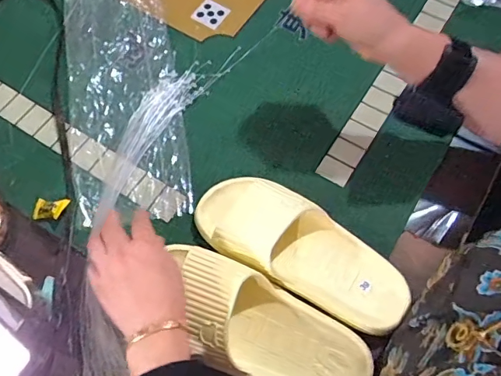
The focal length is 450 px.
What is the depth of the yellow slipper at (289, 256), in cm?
49.0
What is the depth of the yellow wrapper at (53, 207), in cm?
52.7
